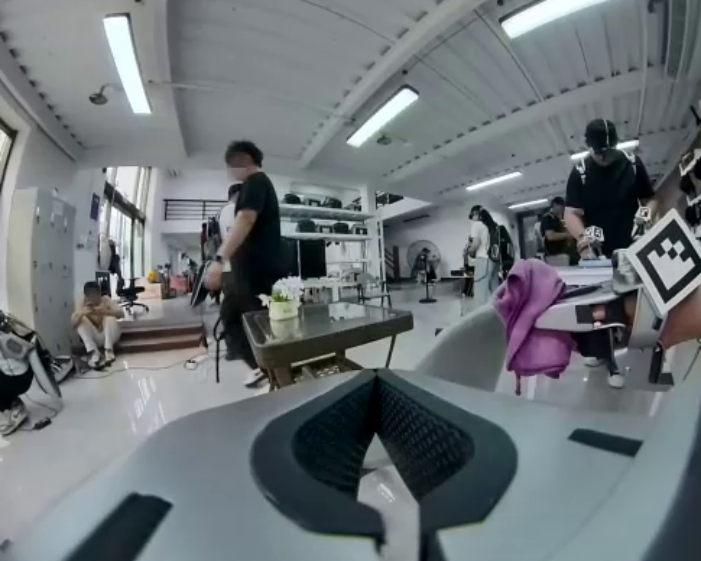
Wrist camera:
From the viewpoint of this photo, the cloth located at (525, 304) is 0.20 m away.
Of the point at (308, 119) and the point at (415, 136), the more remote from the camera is the point at (415, 136).
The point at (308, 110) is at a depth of 2.36 m.
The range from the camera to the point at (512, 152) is 3.13 m.
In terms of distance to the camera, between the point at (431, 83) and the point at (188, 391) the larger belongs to the point at (431, 83).
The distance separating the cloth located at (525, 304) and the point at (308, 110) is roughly 3.18 m.
